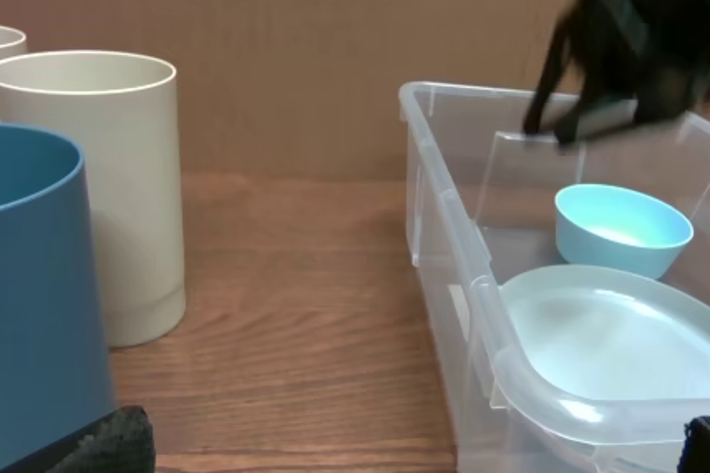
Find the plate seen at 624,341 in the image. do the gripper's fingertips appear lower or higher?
lower
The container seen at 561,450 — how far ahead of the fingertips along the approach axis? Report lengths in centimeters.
4.7
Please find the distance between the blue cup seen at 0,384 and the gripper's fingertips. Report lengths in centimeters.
18.2
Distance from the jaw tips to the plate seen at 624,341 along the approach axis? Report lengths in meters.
0.241
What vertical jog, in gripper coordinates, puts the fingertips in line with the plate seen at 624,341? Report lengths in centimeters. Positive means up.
-15.6
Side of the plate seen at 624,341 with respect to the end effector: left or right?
right
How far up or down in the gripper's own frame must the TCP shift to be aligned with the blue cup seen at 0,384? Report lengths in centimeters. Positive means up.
-5.9
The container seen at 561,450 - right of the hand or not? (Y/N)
Y
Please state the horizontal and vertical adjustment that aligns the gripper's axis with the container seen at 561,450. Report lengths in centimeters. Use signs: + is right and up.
(4.3, -5.4)
